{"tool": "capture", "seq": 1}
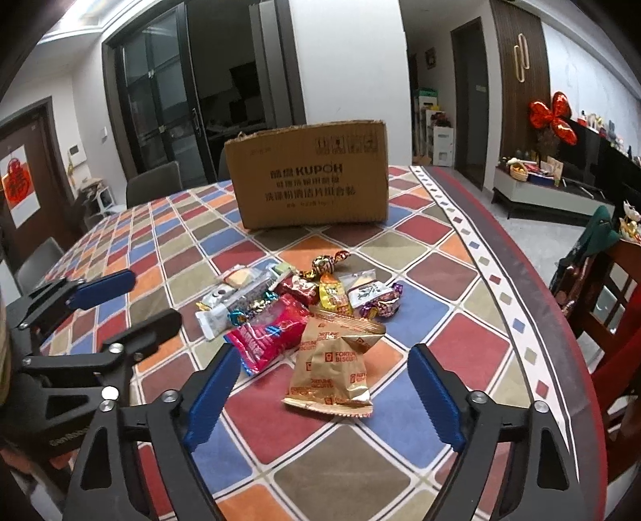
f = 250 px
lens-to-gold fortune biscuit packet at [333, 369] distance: 0.158 meters
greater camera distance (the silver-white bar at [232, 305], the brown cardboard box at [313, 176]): the brown cardboard box
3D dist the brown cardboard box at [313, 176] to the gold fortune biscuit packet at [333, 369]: 0.259 meters
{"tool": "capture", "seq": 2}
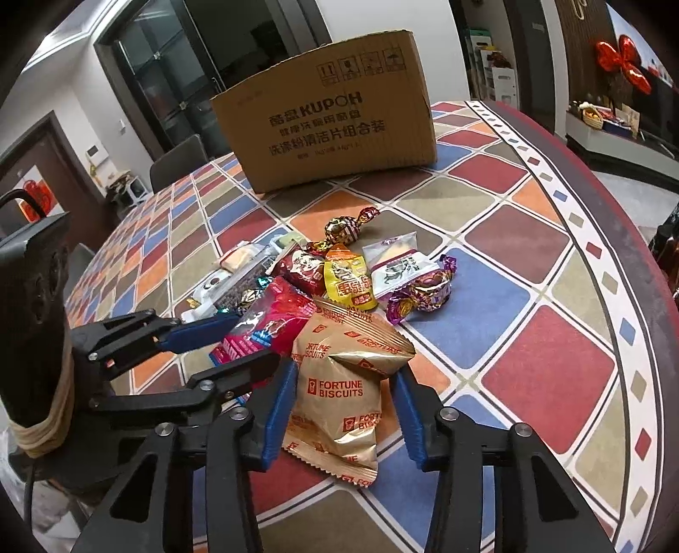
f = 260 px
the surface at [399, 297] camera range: 0.145 meters
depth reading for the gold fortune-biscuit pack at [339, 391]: 0.102 meters
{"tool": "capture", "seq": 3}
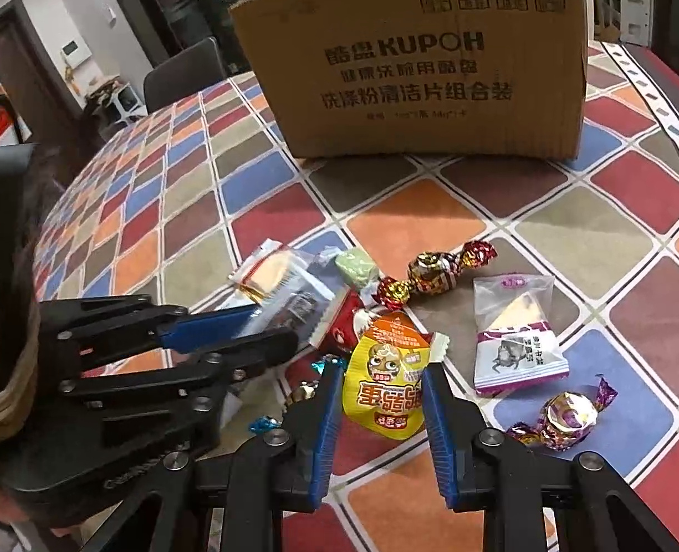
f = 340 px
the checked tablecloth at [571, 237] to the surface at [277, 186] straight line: 0.230 meters
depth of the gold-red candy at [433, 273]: 0.160 meters
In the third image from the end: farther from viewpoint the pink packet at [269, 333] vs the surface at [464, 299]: the surface at [464, 299]
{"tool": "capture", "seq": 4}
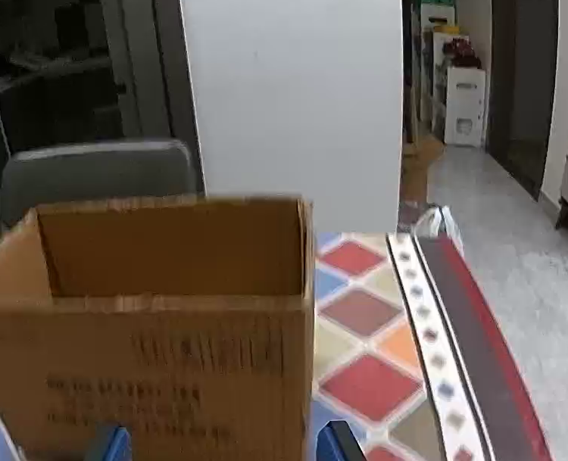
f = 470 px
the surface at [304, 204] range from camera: 0.340 meters
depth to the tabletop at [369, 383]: 0.375 meters
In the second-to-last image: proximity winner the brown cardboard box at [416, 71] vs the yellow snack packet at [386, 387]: the yellow snack packet
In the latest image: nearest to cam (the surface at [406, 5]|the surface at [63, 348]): the surface at [63, 348]
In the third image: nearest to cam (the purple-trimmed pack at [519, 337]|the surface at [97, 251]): the purple-trimmed pack at [519, 337]
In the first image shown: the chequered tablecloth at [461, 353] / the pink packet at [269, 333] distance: 0.166 meters
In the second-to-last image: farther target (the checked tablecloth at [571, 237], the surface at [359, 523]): the checked tablecloth at [571, 237]
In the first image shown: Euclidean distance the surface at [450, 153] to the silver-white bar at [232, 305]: 3.675 meters
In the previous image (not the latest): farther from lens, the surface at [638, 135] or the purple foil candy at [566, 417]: the surface at [638, 135]
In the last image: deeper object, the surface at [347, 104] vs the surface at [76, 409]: the surface at [347, 104]
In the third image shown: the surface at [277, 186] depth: 0.286 meters
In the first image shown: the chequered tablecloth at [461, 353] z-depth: 0.183 meters
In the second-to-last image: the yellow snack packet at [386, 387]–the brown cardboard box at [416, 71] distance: 0.181 meters
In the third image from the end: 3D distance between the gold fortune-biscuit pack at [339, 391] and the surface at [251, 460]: 0.049 meters
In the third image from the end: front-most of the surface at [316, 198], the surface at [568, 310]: the surface at [568, 310]
